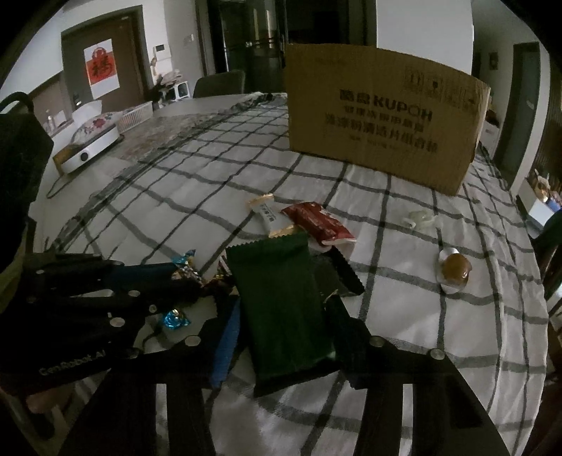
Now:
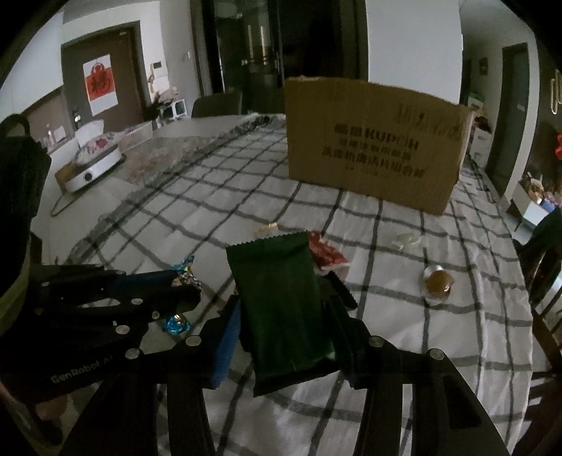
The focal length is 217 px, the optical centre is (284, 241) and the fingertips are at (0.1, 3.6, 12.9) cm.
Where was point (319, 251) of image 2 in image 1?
[319, 224]
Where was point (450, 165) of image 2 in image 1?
[466, 139]
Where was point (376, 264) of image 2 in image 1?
[385, 243]
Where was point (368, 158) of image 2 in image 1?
[376, 128]
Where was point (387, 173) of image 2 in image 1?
[397, 145]
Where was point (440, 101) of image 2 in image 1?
[455, 71]
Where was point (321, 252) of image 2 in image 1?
[323, 224]
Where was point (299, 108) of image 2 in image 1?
[300, 71]
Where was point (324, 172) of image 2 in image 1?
[327, 143]
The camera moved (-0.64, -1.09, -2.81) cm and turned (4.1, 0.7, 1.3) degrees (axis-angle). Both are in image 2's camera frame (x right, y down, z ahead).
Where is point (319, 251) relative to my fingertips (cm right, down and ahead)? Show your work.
In image 1: (319, 224)
Lens distortion: too large to triangulate
Estimated depth ≈ 18.5 cm
Right of the camera = (x - centre x) · depth / focal length = (319 - 284) · 18.5 / 217 = 3.0 cm
Down from the camera = (y - centre y) · depth / focal length = (251 - 241) · 18.5 / 217 = 0.9 cm
From the fingertips = (right, down, depth) - fingertips = (3.0, 0.9, 18.5) - (0.1, 3.6, 12.9) = (2.9, -2.7, 5.6) cm
If I closed now, would that point be between the fingertips? no
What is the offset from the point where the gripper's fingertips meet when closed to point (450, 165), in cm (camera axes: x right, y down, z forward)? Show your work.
In image 1: (466, 139)
Lens distortion: too large to triangulate
Estimated depth ≈ 18.4 cm
Right of the camera ≈ 19.2 cm
Down from the camera ≈ -8.9 cm
From the fingertips = (right, down, depth) - fingertips = (19.2, -8.9, 18.4) - (0.1, 3.6, 12.9) = (19.1, -12.5, 5.5) cm
If I closed now, would that point be between the fingertips? no
